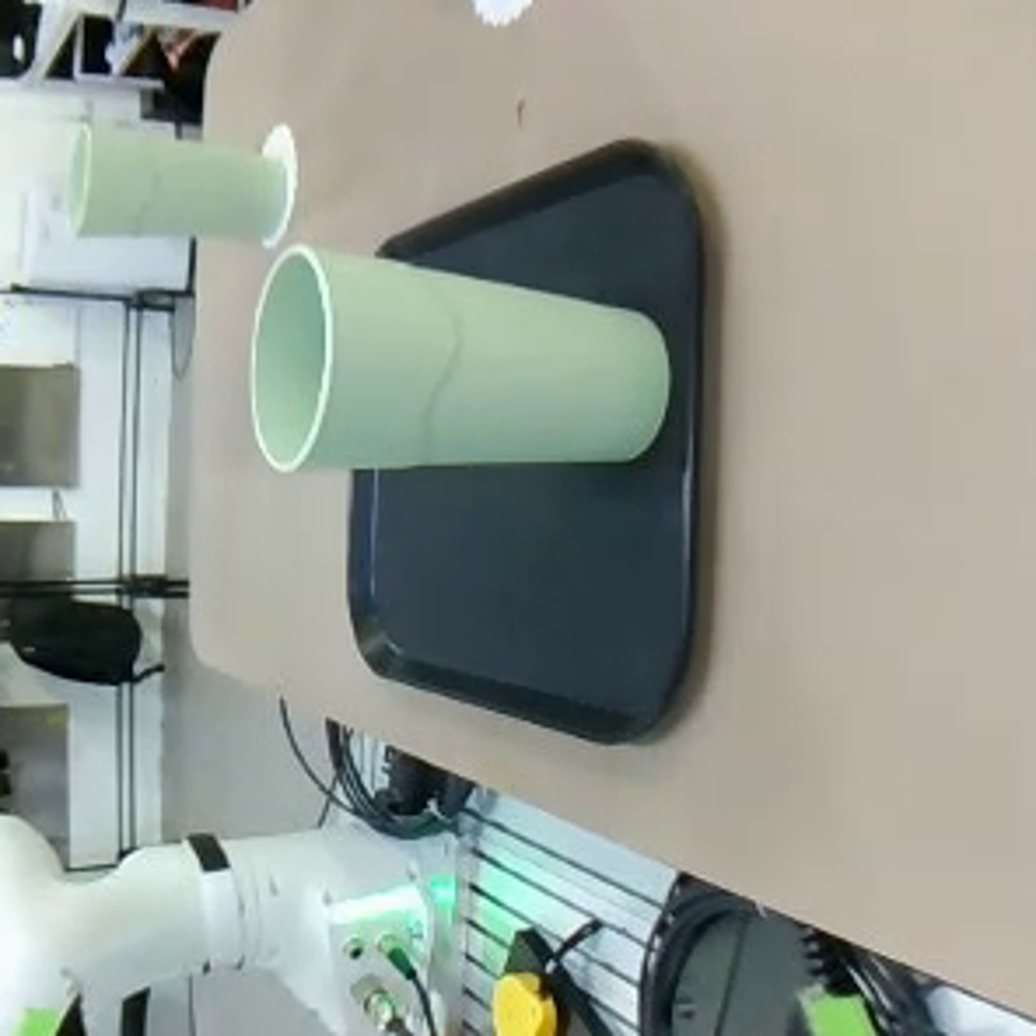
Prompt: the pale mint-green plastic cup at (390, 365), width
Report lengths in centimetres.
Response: around 7cm

